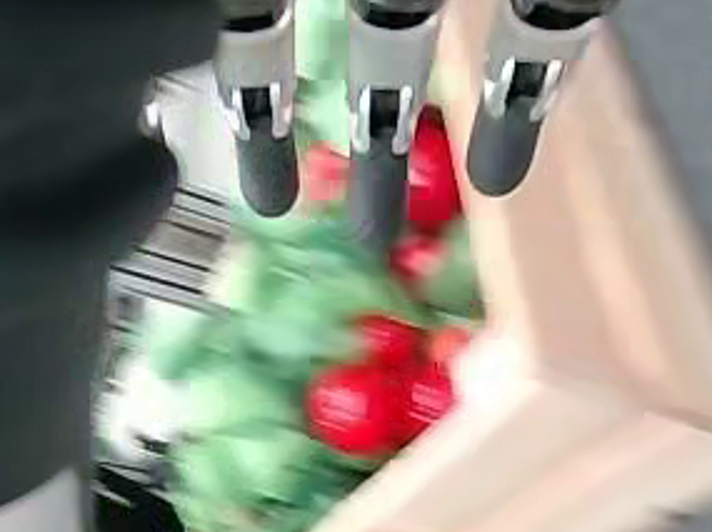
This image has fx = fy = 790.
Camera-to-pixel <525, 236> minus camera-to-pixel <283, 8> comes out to 19.0 cm.
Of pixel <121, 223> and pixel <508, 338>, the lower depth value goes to pixel <121, 223>.
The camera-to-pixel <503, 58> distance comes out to 14.2 cm.
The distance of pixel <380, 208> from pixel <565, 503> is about 23.5 cm.
